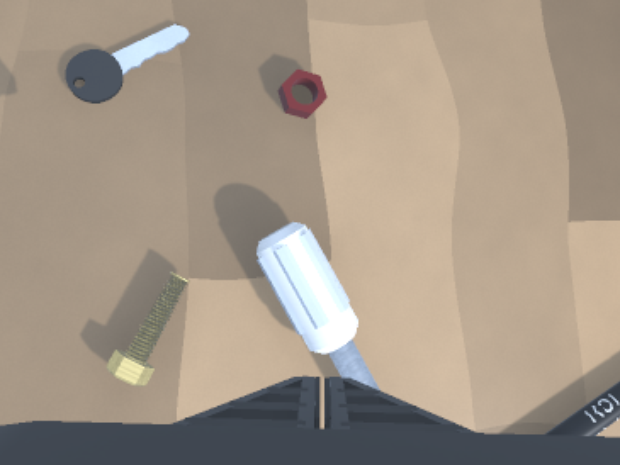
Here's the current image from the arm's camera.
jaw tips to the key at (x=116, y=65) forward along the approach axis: 0.09m
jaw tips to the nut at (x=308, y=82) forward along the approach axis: 0.11m
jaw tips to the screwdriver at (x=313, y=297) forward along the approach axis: 0.07m
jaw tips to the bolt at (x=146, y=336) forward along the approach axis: 0.06m
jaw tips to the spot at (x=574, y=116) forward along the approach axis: 0.14m
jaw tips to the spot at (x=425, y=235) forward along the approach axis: 0.11m
